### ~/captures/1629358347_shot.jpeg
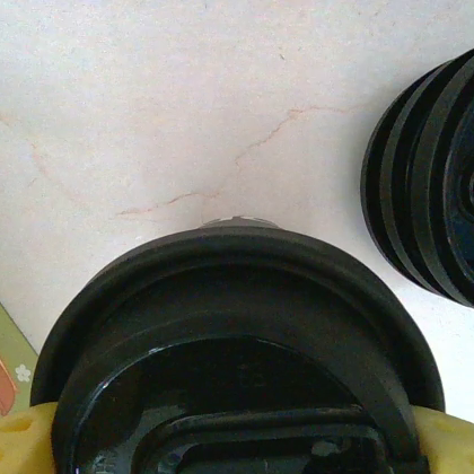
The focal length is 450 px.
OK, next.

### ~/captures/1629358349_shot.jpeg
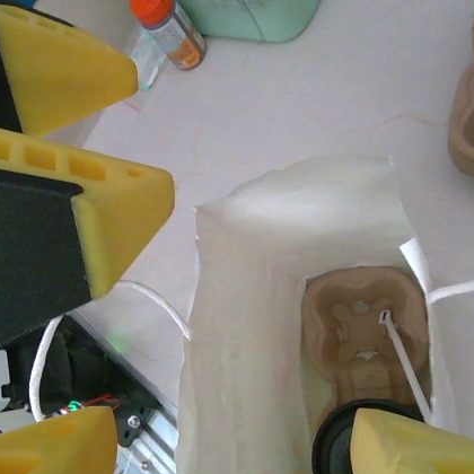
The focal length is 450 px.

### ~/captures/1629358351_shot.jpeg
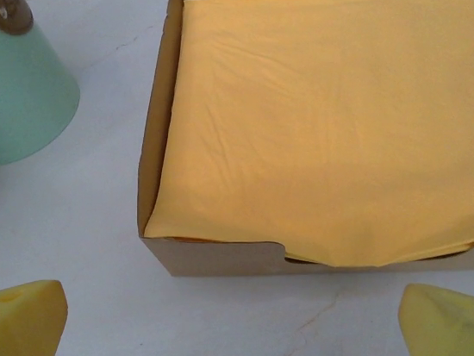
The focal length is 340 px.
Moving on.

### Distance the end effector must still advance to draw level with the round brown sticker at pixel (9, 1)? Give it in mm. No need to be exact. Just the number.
154

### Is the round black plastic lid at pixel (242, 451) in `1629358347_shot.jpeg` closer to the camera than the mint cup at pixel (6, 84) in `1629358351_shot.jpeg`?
Yes.

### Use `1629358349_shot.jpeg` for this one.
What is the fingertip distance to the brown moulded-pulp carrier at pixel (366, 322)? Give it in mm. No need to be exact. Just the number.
369

